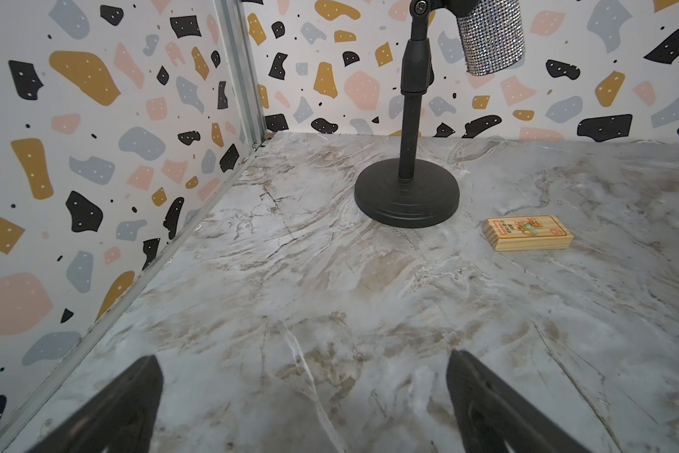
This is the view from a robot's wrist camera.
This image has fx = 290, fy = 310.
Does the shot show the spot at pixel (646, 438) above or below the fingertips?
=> Below.
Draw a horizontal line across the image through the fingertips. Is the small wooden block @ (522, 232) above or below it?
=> Above.
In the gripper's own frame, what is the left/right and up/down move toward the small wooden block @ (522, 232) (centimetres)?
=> Right: 19.4 centimeters, down: 4.3 centimeters.
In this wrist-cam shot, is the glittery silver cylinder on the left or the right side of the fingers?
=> Right.
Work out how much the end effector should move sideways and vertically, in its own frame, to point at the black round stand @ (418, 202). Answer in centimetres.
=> Right: 12.1 centimeters, down: 4.0 centimeters.
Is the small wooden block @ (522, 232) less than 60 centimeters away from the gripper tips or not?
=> Yep.
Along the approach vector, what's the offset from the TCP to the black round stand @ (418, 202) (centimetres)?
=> 20.8 centimeters.
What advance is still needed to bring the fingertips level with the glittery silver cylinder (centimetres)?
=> 18.4 centimeters.
